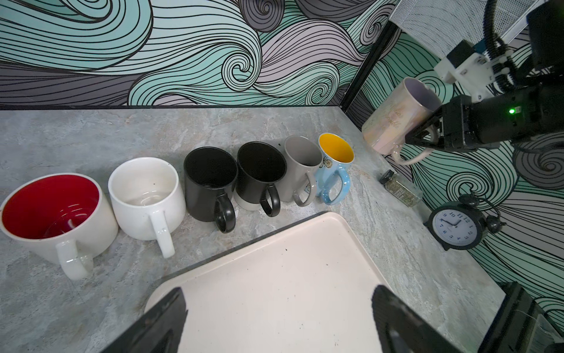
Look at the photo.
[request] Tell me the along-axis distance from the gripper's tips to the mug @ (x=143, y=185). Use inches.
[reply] 8.8 inches
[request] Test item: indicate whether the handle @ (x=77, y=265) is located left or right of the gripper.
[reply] left
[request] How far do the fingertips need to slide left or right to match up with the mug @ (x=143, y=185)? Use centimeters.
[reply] left 21.2 centimeters
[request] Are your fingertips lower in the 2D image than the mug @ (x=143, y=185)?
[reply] yes
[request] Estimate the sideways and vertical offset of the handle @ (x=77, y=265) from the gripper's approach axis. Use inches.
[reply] left 8.6 inches and down 3.4 inches
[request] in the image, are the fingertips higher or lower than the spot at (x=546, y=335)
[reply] higher
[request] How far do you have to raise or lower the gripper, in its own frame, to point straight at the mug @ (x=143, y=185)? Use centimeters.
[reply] down 6.0 centimeters
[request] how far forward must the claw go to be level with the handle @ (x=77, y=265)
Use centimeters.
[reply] 9.6 centimeters
